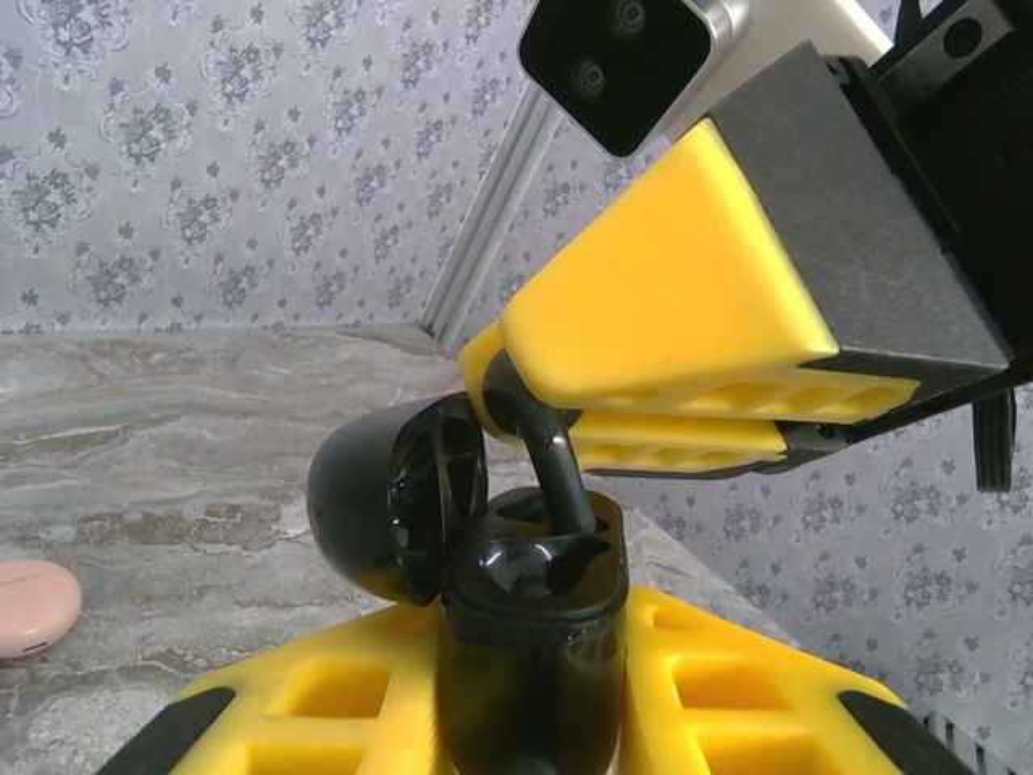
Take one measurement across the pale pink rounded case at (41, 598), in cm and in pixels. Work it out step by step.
Actual size ~ 4.5 cm
Edge pixels: (41, 559), (41, 651)
Apparent size = 651 - 559 = 92 px
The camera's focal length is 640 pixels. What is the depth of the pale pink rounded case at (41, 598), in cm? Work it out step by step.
Depth = focal length * actual size / apparent size = 640 * 4.5 / 92 = 31.3 cm
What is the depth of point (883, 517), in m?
0.639
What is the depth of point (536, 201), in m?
0.820
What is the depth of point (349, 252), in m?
0.720
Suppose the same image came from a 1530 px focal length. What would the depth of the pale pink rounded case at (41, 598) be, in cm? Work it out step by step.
Depth = focal length * actual size / apparent size = 1530 * 4.5 / 92 = 74.8 cm
